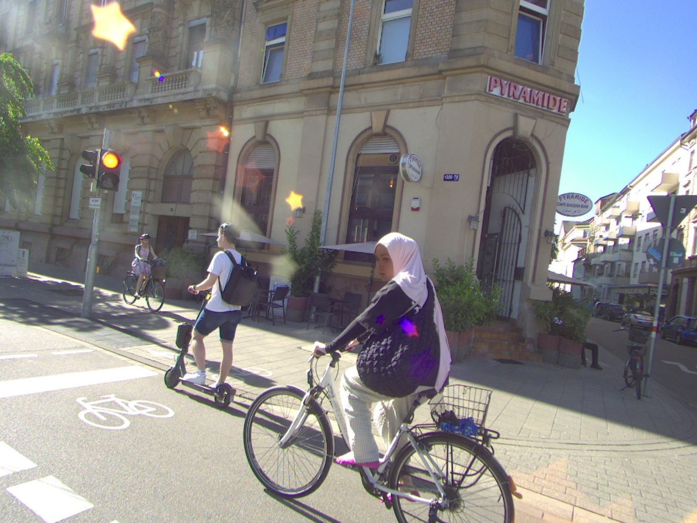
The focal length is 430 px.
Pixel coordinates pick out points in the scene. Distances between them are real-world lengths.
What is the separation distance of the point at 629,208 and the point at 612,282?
8363mm

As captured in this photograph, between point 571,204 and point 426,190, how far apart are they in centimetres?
435

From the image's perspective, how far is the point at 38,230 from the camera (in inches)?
763

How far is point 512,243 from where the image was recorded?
439 inches

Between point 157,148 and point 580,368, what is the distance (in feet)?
49.4

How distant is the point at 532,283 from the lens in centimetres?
1057

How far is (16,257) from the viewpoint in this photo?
1324 cm

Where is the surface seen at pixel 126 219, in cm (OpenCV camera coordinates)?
(-858, -154, 1640)

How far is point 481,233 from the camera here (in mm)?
10053

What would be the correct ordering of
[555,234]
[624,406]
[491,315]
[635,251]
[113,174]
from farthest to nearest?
[635,251] > [555,234] > [491,315] > [113,174] > [624,406]

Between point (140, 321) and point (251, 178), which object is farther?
point (251, 178)

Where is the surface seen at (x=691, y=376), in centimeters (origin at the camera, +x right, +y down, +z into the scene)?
(941, 305, 1208)

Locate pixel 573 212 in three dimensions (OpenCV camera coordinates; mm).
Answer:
(6030, -1262, 11779)

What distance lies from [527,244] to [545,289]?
1120mm

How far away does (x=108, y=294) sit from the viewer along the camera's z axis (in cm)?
1204

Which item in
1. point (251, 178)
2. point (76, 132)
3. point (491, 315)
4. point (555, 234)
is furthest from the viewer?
point (76, 132)

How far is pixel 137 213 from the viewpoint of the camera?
1585cm

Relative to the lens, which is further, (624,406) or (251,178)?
(251,178)

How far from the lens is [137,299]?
33.9 feet

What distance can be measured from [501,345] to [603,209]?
69.6m

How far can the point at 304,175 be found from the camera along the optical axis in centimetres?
1218

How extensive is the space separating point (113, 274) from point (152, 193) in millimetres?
3508

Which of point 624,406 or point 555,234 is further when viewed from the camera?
point 555,234
